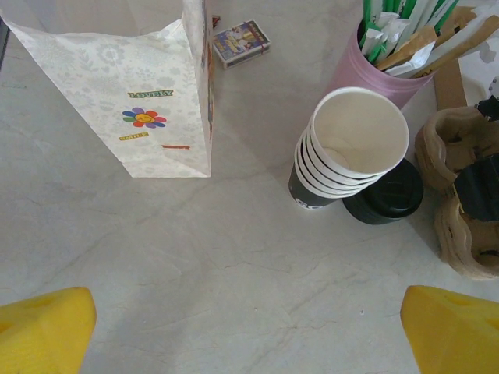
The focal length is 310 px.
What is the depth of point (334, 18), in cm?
54.8
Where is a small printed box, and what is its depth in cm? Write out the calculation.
Position in the image: (242, 41)
Edge pixels: (217, 53), (264, 33)
Size in the image = sqrt((264 - 217)**2 + (53 - 33)**2) = 51 px
Physical size ~ 8.6 cm
Depth = focal length * physical size / size in the image = 310 * 8.6 / 51 = 52.3 cm
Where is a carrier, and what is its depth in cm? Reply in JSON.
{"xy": [460, 241], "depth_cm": 34.9}
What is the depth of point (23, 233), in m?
0.399
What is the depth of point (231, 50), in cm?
49.0
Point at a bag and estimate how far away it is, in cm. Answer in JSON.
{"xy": [133, 101], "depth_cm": 26.0}
